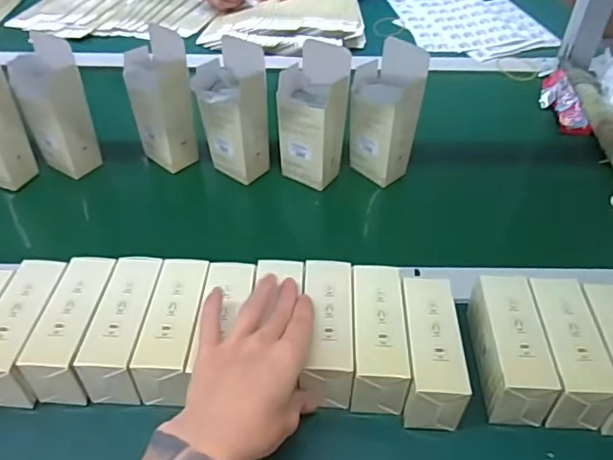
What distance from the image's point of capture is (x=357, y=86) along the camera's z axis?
22.94 inches

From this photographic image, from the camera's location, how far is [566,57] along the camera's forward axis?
810 mm

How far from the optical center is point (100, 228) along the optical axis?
0.73 metres

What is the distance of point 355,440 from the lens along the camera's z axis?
16.92 inches

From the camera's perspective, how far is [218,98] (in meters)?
0.56

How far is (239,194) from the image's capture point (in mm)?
685

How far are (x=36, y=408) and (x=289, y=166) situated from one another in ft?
1.17

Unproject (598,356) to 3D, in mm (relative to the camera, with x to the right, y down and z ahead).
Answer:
(223, 97, 415)

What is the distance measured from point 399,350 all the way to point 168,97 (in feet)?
1.25

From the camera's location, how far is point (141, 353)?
41.6 cm

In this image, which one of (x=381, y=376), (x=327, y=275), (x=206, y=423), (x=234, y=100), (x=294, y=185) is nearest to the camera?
(x=206, y=423)

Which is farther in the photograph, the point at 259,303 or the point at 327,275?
the point at 327,275

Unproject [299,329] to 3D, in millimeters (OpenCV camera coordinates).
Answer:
(-6, 75, 408)

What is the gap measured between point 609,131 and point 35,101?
677mm

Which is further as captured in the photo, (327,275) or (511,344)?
(327,275)

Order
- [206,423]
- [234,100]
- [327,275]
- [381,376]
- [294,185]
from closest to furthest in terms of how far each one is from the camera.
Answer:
1. [206,423]
2. [381,376]
3. [327,275]
4. [234,100]
5. [294,185]

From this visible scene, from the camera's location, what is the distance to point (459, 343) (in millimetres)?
423

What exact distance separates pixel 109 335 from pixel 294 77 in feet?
1.06

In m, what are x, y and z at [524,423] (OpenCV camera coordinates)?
(0.173, 0.153, 0.430)

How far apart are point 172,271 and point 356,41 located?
0.55 metres

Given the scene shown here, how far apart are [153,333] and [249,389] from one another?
11.6cm

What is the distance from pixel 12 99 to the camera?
1.918 feet
